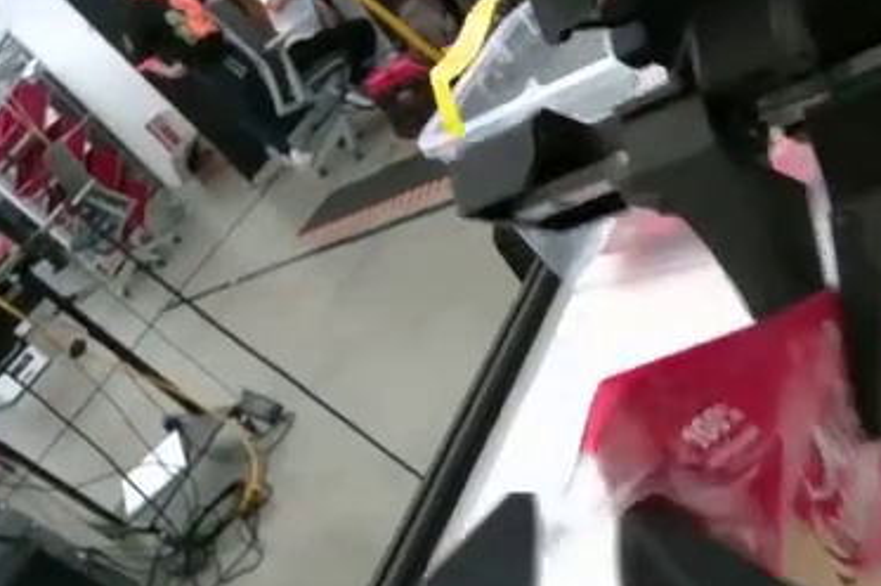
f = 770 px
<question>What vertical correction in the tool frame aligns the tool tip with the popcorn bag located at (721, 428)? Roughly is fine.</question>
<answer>Up: 1 cm</answer>
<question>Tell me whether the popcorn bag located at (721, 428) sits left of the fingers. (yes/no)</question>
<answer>No</answer>
